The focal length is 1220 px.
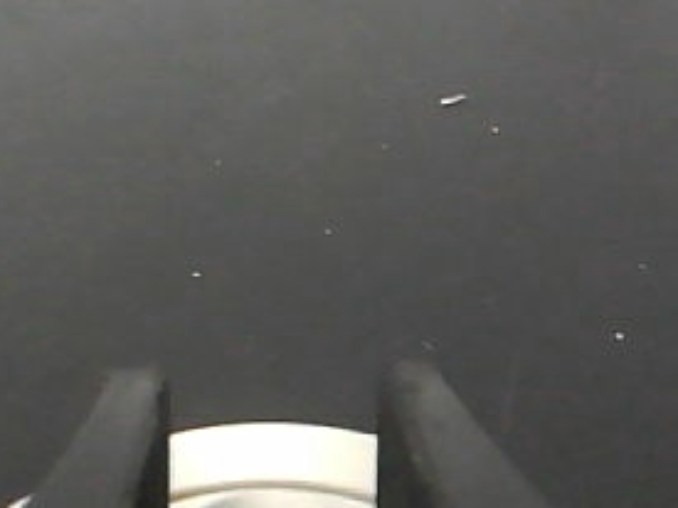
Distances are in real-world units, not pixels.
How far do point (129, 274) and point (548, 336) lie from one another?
0.360ft

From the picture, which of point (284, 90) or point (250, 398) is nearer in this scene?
point (250, 398)

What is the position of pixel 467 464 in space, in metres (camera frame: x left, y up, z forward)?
(-0.010, -0.017, 0.099)

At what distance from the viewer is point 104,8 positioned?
453 mm

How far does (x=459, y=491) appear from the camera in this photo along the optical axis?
0.309 feet

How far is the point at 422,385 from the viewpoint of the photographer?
0.384 ft

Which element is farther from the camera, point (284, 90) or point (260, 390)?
point (284, 90)

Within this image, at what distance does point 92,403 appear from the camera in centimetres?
28.2

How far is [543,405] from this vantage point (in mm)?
265

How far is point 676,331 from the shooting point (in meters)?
0.278

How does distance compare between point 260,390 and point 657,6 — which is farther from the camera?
point 657,6

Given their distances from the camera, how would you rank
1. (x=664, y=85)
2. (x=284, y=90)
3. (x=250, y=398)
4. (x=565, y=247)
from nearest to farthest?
1. (x=250, y=398)
2. (x=565, y=247)
3. (x=664, y=85)
4. (x=284, y=90)

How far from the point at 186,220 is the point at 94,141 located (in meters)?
0.058

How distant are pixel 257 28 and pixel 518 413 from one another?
206mm

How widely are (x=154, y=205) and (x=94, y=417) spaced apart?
0.797 feet

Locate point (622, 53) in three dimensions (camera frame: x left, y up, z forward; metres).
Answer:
(-0.087, 0.062, 0.377)

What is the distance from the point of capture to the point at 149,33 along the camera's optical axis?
43.1 centimetres

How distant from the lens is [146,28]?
1.427 feet

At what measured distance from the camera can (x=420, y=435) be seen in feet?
0.340

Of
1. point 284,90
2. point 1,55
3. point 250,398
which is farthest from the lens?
point 1,55

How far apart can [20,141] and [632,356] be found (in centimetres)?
20.5

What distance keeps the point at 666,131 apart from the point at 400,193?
76 millimetres

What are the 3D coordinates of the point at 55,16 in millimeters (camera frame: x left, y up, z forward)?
(108, 91, 453)
